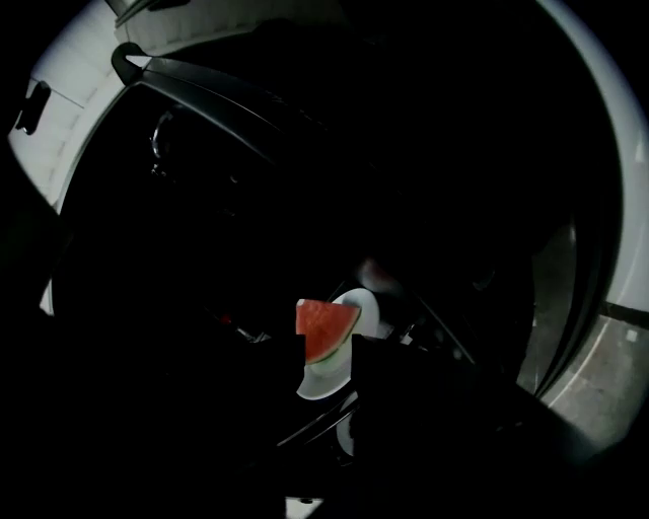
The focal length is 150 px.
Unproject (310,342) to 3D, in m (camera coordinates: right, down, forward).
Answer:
(-0.016, 0.089, 0.156)

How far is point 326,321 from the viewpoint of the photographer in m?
0.16

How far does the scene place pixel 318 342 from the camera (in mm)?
156

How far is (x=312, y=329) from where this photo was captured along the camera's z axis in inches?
6.31

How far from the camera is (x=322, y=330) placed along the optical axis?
0.525 feet

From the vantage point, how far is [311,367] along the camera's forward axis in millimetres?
165

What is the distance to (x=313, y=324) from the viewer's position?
16.2cm

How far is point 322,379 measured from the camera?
0.456 feet

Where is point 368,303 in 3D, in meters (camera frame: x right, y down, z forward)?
(0.048, 0.047, 0.163)

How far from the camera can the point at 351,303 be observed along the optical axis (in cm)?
19.8
